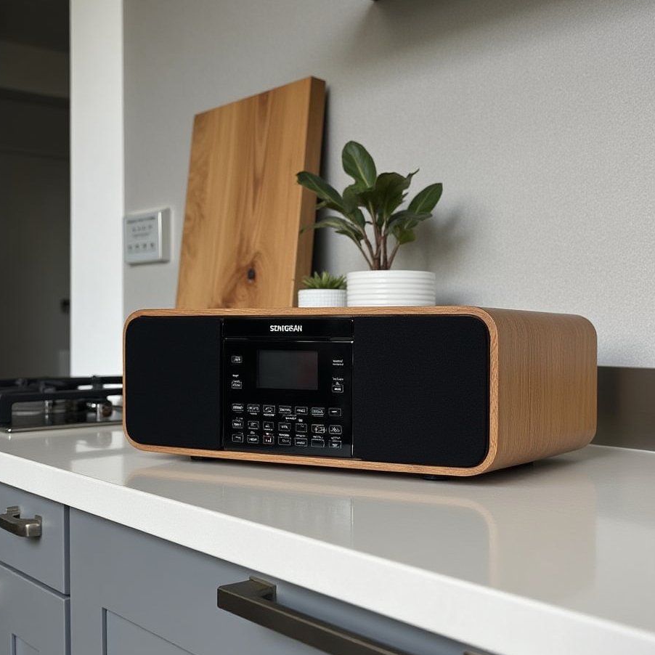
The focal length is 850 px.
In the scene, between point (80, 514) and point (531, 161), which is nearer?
point (80, 514)

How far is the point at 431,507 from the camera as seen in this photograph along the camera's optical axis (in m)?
0.71

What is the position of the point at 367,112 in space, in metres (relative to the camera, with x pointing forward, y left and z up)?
(1.38, -0.06, 0.35)

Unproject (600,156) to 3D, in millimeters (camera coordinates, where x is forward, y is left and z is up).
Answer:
(1069, -339, 213)

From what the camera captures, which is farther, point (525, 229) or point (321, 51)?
point (321, 51)

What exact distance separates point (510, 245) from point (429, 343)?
1.32ft

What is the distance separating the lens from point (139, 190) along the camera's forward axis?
1.91 meters

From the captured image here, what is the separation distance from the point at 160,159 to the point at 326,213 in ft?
1.86

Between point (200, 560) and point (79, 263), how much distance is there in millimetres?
1552

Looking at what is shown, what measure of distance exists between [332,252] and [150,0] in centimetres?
86

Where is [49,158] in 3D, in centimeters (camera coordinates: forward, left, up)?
(504, 164, 100)

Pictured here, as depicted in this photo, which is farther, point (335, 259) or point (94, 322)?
point (94, 322)

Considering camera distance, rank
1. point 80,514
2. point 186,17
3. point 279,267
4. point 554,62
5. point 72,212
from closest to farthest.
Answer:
point 80,514
point 554,62
point 279,267
point 186,17
point 72,212

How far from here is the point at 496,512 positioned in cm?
69

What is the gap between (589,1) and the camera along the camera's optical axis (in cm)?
108

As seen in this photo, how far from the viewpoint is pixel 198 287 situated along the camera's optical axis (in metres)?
1.60

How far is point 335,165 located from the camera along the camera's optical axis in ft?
4.71

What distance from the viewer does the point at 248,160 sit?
1509 millimetres

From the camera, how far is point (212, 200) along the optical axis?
1.59m

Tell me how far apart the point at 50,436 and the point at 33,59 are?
11.9ft

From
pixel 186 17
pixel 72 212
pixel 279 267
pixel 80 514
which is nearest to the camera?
pixel 80 514

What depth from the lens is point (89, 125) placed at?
6.94ft

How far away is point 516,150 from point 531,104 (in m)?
0.06
